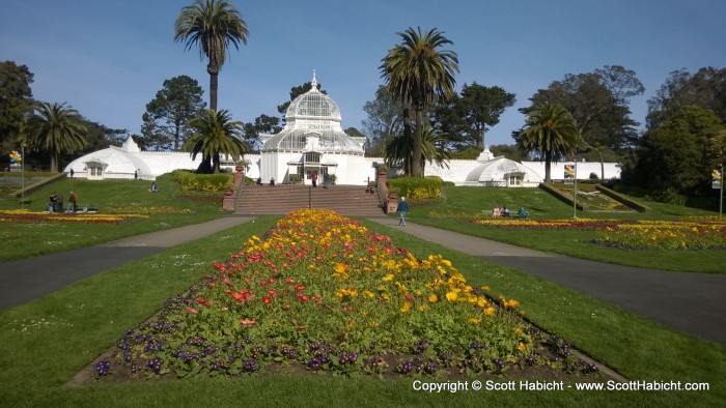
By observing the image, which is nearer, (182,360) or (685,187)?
(182,360)

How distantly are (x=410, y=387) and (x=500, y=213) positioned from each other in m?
29.2

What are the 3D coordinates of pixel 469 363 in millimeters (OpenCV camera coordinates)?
(1094, 1650, 5453)

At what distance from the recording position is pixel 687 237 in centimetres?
1764

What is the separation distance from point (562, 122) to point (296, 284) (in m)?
47.6

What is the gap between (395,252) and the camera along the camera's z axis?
10.7m

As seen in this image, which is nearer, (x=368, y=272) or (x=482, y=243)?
(x=368, y=272)

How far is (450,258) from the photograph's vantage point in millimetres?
12875

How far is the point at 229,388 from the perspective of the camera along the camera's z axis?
4805 millimetres

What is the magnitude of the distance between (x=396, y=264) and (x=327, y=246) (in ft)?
7.36

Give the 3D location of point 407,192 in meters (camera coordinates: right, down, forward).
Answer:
(3.19, -0.86, 38.31)

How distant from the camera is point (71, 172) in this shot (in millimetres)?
53469

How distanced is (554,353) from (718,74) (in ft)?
276

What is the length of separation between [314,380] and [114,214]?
25.1 m

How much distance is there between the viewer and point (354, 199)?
3822cm

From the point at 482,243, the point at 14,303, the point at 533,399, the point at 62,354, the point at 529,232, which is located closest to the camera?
the point at 533,399

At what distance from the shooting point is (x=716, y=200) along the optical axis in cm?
4066

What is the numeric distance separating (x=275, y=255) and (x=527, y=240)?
38.2 feet

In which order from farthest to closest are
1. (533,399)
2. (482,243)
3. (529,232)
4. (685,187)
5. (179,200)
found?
(685,187), (179,200), (529,232), (482,243), (533,399)

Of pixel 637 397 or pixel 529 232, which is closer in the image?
pixel 637 397

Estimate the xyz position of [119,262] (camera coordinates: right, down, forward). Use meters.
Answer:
(-5.66, 1.36, 12.33)

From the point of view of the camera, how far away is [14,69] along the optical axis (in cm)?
6066

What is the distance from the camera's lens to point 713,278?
449 inches
